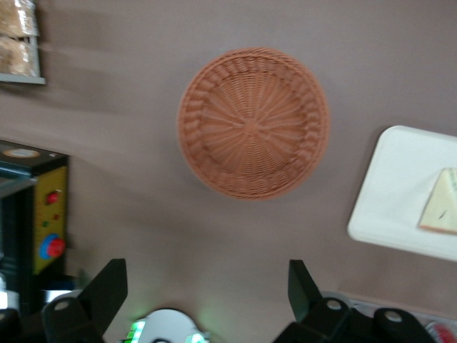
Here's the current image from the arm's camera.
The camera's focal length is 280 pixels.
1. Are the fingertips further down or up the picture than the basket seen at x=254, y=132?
down
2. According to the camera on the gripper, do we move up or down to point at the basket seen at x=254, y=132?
up
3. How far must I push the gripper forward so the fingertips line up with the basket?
about 17.0 inches
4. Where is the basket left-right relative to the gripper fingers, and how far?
right by 2.6 inches
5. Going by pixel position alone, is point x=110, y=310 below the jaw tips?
yes
